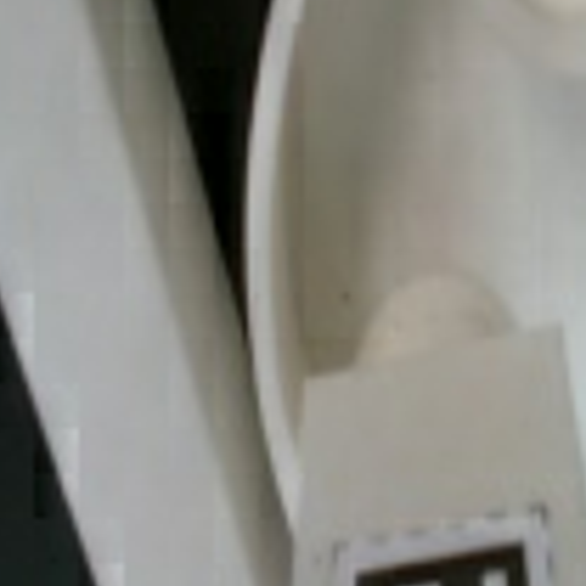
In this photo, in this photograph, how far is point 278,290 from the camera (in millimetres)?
125

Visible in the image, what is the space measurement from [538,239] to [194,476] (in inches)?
2.29

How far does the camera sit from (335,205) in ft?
0.45

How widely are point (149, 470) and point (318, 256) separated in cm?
3.2

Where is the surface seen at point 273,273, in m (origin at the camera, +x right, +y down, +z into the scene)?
(-0.003, -0.001, 0.121)

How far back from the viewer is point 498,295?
0.464 feet

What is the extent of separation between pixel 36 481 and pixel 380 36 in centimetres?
7.3

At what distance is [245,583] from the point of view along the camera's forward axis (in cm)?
12.6

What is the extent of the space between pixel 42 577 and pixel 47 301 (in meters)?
0.05

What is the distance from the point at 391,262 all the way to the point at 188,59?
1.41 inches

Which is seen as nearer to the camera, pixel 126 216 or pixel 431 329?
pixel 126 216

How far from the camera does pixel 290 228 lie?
13.3 cm

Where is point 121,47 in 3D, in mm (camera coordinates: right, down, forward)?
(-22, -18, 121)

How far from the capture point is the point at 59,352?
0.12m

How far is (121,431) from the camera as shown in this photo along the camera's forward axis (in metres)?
0.12

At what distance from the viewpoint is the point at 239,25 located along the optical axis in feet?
0.46

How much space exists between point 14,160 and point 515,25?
0.07 m

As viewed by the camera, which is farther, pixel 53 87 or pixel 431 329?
pixel 431 329

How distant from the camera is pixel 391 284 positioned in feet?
0.46

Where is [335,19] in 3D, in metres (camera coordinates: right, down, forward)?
(0.006, -0.022, 0.131)
